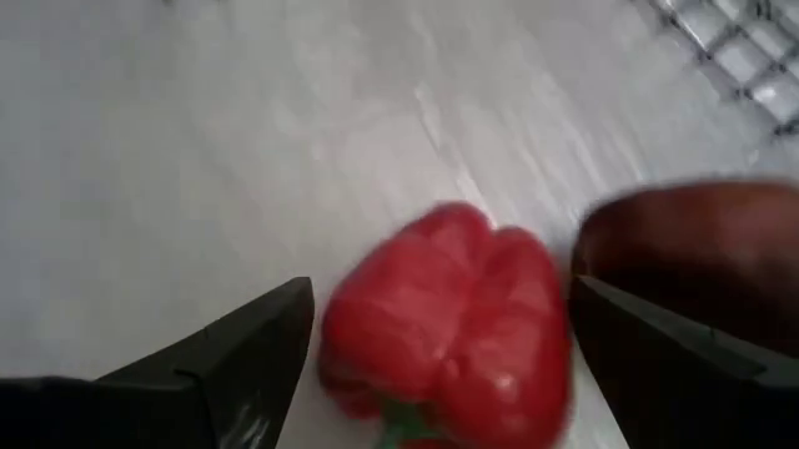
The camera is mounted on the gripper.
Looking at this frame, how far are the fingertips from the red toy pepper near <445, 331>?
~0.4 inches
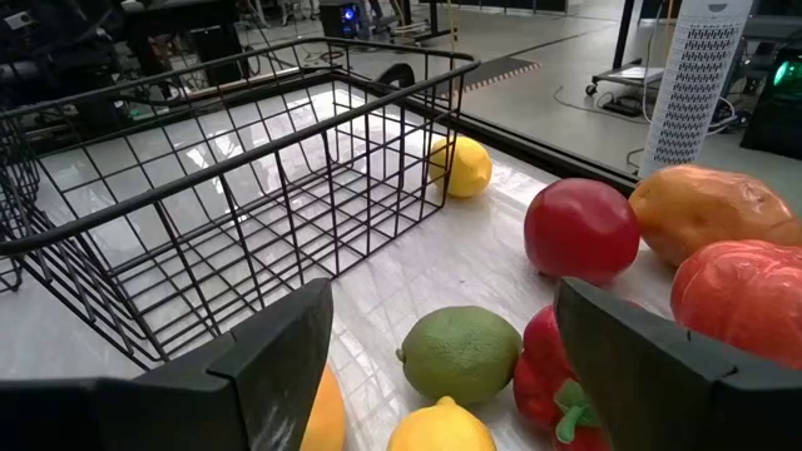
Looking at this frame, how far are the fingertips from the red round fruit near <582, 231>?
~7.0 inches
